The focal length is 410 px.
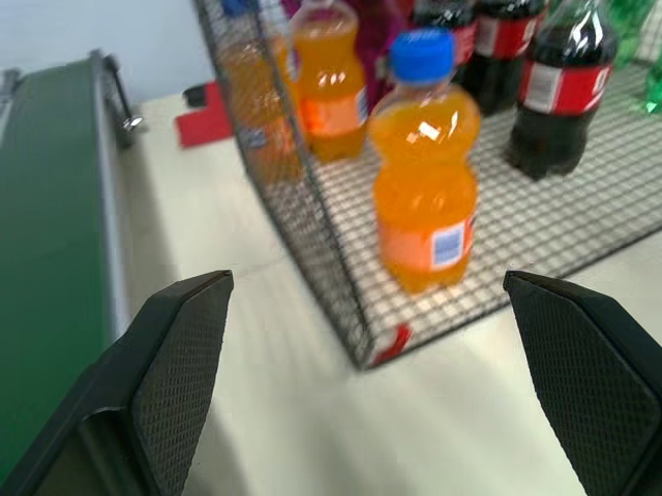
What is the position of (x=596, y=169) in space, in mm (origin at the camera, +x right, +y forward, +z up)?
(245, 373, 74)

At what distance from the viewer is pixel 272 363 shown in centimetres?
26.6

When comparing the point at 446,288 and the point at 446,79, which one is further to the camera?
the point at 446,288

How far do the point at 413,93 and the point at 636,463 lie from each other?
0.186 meters

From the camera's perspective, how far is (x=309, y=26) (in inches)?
13.19

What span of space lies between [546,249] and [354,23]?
0.798ft

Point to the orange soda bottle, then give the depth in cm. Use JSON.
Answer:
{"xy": [423, 176], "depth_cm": 23.1}

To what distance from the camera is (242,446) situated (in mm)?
229

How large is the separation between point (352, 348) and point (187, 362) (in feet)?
0.660

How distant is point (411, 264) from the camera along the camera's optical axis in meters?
0.275

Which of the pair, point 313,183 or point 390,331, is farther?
point 390,331

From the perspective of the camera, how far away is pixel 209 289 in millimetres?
88

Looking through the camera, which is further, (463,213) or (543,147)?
(543,147)

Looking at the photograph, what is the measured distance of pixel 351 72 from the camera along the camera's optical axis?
0.363m

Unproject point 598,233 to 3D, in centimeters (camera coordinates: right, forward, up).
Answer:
(21.1, 31.9, 1.3)

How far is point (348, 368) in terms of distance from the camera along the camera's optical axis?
10.27 inches

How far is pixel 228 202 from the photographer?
38.4cm

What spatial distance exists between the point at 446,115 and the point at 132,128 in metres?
0.422
